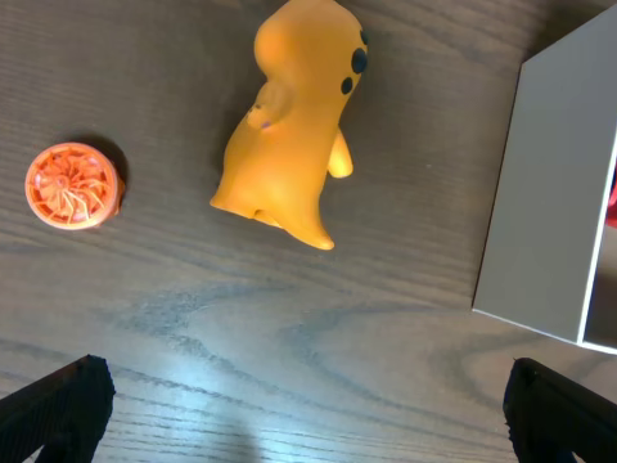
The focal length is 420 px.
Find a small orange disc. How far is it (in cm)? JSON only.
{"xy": [72, 179], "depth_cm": 24.5}
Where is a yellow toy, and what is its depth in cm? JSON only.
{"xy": [287, 148], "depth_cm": 21.9}
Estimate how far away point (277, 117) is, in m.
0.215
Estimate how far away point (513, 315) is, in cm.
25.1
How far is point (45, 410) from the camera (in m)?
0.077
